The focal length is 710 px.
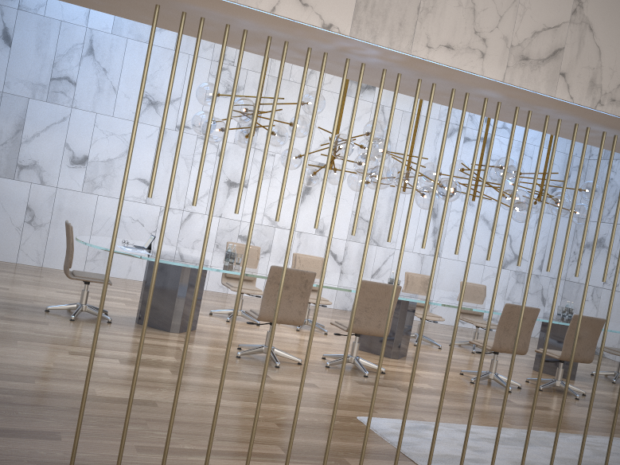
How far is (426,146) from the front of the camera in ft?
43.0

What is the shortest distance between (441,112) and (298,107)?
967 cm

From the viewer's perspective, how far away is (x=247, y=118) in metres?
7.51

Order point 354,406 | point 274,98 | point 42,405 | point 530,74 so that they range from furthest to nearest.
point 354,406, point 42,405, point 530,74, point 274,98

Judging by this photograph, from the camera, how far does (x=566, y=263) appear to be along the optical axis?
14525 mm

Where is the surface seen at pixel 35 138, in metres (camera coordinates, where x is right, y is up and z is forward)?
(-4.17, 1.42, 10.58)

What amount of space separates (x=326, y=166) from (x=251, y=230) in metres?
0.57

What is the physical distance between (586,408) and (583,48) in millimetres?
5095

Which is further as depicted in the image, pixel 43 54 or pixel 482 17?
pixel 43 54

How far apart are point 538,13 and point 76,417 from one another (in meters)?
3.74

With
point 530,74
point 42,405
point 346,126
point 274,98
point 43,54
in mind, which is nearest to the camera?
point 274,98

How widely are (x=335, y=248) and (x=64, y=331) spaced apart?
6.51m

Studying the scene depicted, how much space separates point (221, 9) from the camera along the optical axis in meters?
3.64

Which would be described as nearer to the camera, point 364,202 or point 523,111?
point 523,111

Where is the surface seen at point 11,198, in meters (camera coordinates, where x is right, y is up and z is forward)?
(-4.51, 0.51, 10.53)

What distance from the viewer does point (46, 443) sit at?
3.95 meters

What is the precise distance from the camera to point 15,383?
489 cm

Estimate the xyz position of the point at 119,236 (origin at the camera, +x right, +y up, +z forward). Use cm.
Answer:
(-303, -6, 1117)

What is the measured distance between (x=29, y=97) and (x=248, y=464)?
8.26 meters

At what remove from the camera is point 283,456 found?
177 inches

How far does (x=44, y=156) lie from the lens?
419 inches

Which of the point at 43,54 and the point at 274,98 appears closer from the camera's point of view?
the point at 274,98

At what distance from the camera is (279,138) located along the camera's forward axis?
8.69 metres
